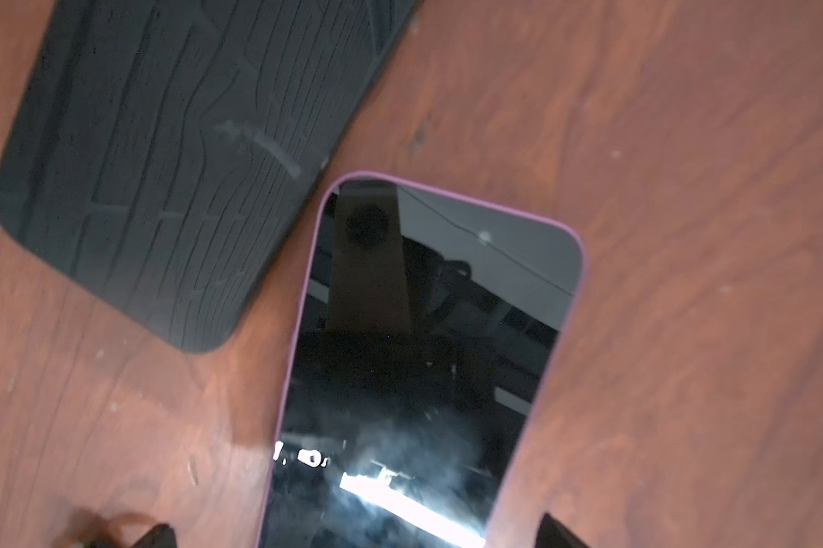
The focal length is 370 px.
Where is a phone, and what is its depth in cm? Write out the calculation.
Location: (440, 282)
Edge pixels: (285, 396), (516, 442)
Apparent size = sqrt((516 - 285)^2 + (442 - 396)^2) = 236 px
True size ≈ 7.3 cm
Distance = focal length * true size / apparent size = 370 * 7.3 / 236 = 11.4 cm
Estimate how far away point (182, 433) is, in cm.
12.2
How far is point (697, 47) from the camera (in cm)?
9.6
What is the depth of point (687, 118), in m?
0.10
